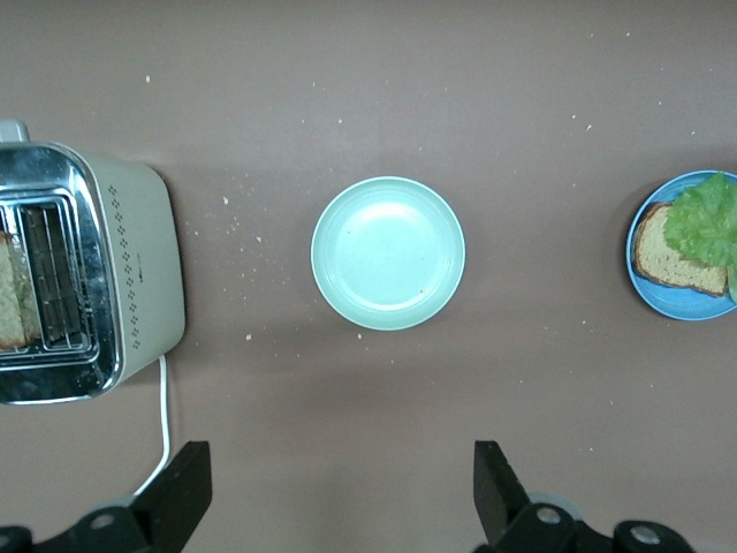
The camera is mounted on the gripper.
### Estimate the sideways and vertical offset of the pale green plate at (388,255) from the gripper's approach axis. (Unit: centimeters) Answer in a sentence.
The gripper should go 3.1 cm to the right and 5.9 cm up.

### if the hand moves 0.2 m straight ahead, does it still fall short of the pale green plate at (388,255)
Yep.

